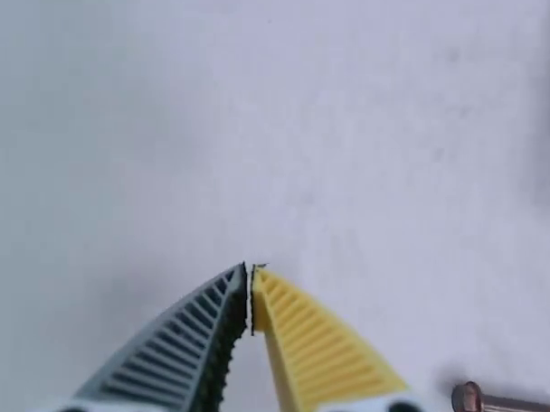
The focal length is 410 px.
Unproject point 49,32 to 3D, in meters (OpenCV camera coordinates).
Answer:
(-0.120, -0.092, 0.218)

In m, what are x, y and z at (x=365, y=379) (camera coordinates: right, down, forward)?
(0.019, 0.036, 0.085)

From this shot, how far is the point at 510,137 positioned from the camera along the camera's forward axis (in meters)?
0.202

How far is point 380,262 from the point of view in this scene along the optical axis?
217 mm

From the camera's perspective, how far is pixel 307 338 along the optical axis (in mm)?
99

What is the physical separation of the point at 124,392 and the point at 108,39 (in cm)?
19.2

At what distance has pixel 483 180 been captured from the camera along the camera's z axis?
206 millimetres

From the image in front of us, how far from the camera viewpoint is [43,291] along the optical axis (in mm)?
235

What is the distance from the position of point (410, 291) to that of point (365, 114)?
0.096 meters

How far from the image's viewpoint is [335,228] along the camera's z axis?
21.7cm

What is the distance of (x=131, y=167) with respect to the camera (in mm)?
220

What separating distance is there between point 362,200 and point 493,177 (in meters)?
0.065

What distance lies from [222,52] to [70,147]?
9.7cm

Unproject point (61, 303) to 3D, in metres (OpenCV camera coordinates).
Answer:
(-0.123, 0.056, 0.235)

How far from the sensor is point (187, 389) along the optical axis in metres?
0.081

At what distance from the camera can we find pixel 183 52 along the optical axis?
21.2cm

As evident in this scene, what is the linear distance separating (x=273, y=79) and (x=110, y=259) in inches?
5.22

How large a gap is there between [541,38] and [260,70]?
0.135 metres
